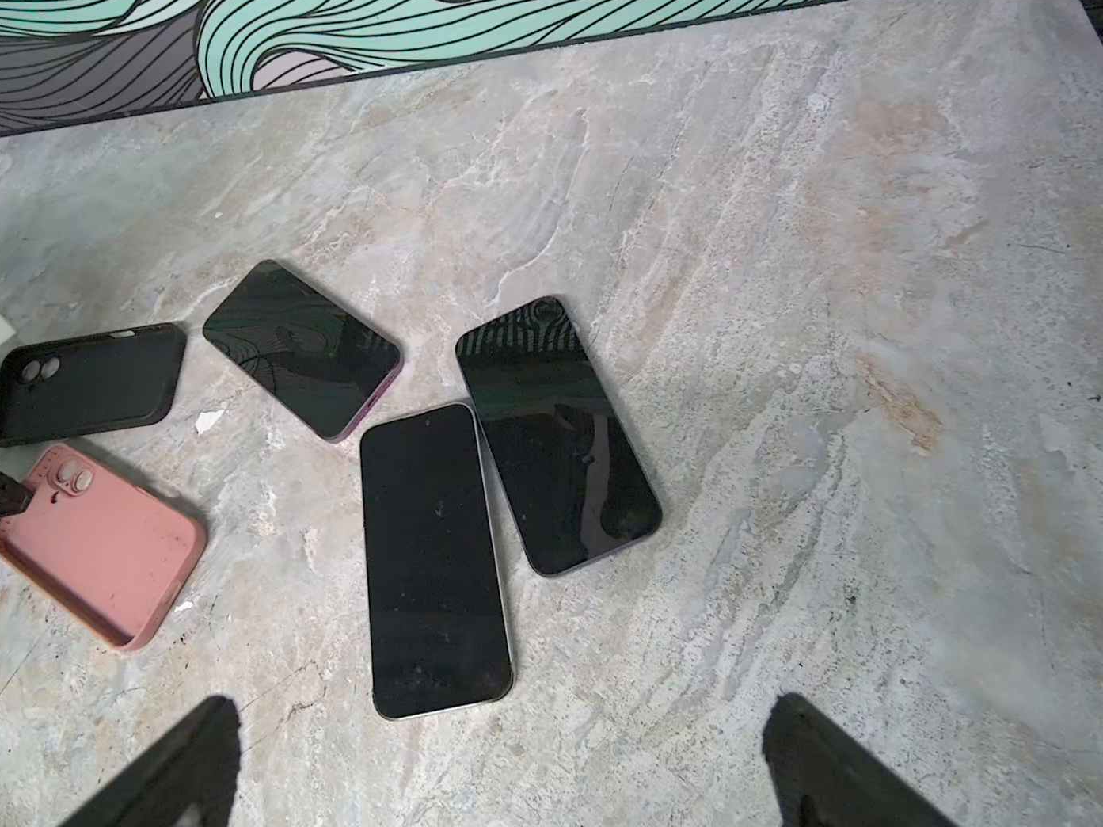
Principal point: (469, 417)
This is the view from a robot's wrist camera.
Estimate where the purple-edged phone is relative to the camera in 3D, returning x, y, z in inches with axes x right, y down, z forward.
(-4.7, -1.5, 13.7)
